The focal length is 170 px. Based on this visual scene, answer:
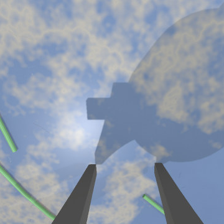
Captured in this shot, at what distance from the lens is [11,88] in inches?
5.21

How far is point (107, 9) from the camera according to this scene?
11.1 cm

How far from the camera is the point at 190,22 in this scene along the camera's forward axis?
10.8 cm

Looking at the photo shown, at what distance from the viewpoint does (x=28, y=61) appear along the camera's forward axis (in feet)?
0.412

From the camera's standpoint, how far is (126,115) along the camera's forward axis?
13.0cm

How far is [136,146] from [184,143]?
0.124ft

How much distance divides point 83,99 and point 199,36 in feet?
0.298

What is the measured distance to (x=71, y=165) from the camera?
0.147 m

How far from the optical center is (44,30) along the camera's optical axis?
11.9 cm

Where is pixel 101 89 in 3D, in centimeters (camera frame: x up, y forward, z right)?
(1.6, 12.6, -0.7)

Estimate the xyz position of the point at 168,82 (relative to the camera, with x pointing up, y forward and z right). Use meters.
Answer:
(0.021, 0.121, 0.040)

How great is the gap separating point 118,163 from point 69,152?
4.0 cm

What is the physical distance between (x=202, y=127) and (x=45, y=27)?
131 millimetres

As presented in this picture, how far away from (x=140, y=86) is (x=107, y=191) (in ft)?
0.310

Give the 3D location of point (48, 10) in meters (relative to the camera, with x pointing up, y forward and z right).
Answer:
(0.064, 0.115, -0.040)

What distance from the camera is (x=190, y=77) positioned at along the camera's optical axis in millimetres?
118

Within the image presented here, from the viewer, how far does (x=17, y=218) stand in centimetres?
16.8
